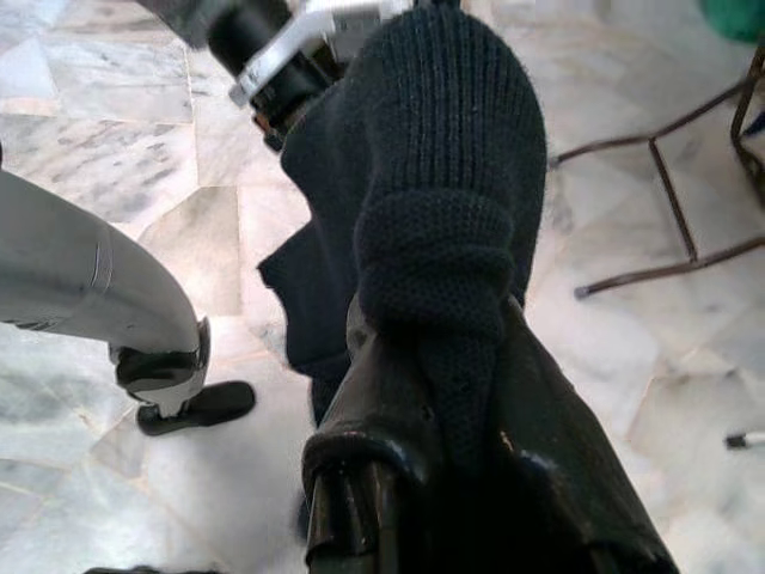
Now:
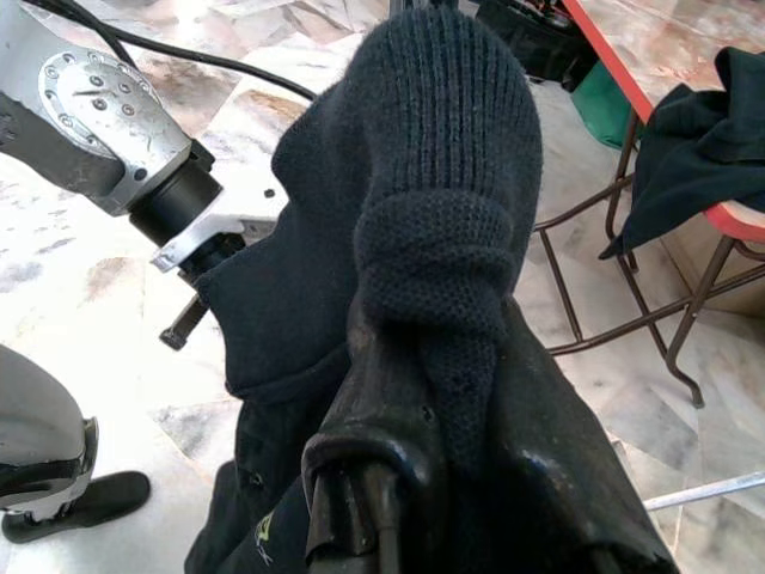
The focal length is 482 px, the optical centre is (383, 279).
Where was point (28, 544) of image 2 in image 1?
[158, 437]
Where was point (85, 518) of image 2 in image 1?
[202, 419]
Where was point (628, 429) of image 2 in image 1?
[747, 358]
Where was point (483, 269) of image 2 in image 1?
on the gripper
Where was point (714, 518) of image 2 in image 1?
out of view
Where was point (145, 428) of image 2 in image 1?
[247, 343]
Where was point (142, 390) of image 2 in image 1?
[243, 309]
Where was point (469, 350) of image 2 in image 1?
on the gripper
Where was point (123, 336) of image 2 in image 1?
[223, 259]
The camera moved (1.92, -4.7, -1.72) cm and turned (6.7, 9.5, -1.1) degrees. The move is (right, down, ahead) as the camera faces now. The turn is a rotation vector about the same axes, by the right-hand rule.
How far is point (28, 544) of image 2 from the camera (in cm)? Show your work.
Same point in image 1: (158, 437)
Lens distortion: small
With the camera's turn undone = (158, 437) rotated by (-6.7, -9.5, 1.1) degrees = (32, 517)
Parallax in y = 517 - 544 = -27 px
Pixels from centre = 517 - 279 = 238 px
Depth = (focal length · move down - pixels from centre · move ahead) / parallax = (482 · (-4.7) - 238 · (-1.72)) / (-27) = (-2265.4 - (-409.36)) / (-27) = -1856.04 / (-27) = 68.7 cm
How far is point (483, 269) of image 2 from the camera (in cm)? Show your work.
Same point in image 1: it moves with the camera, so can't triangulate
Depth by eye ≈ 6.2 cm
